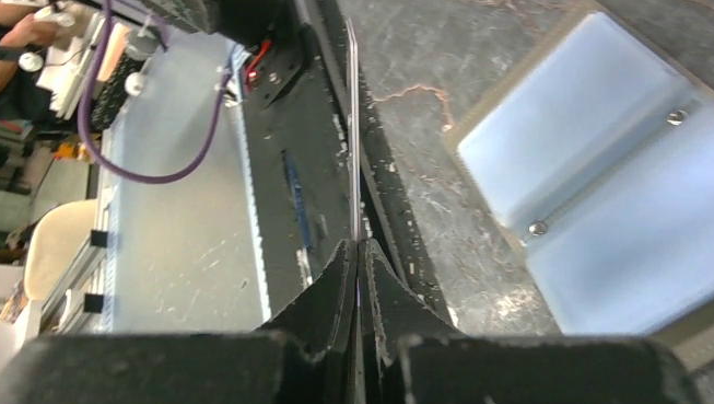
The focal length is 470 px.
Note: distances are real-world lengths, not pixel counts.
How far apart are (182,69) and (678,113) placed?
24.95 inches

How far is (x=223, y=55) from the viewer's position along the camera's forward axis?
565 mm

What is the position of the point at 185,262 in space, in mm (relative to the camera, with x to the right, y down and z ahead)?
(-183, 64, 506)

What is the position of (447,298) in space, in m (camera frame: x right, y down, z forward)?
(0.049, 0.051, 0.253)

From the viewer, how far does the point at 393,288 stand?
99 mm

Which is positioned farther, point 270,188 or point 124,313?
point 124,313

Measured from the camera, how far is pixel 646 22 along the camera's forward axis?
208 millimetres

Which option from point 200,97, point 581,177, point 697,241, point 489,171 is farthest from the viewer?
point 200,97

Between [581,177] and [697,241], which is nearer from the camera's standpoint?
[697,241]

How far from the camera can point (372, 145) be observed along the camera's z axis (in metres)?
0.334

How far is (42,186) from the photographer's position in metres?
5.509

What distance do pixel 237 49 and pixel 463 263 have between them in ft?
1.291

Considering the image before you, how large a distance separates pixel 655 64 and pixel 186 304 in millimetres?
442

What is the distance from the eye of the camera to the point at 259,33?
45.2cm

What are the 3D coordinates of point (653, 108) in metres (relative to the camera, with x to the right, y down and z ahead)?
(0.120, -0.038, 0.187)

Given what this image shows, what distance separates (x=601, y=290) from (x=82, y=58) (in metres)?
1.373

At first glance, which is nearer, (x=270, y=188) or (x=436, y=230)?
(x=436, y=230)

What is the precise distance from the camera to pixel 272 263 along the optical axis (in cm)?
37.8

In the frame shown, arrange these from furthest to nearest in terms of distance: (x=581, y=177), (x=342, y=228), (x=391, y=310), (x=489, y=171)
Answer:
(x=342, y=228), (x=489, y=171), (x=581, y=177), (x=391, y=310)

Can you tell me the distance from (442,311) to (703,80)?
0.520 feet

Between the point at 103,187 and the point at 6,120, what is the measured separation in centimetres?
89.6

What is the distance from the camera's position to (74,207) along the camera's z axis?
136.4 cm

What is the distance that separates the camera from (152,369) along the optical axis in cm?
3.2
